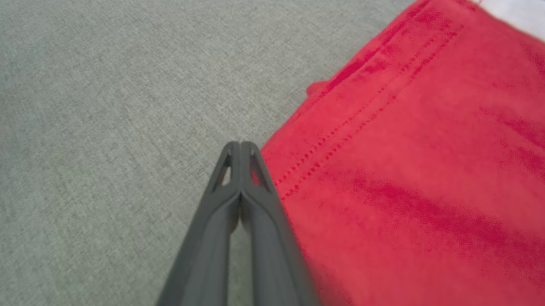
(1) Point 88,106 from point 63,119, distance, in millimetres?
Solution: 15mm
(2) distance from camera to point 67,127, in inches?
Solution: 5.5in
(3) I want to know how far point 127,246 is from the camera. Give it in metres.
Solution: 0.117m
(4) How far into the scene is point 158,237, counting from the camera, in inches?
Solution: 4.7in
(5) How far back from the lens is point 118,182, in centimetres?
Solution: 12.8cm
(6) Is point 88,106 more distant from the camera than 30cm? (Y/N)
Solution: N
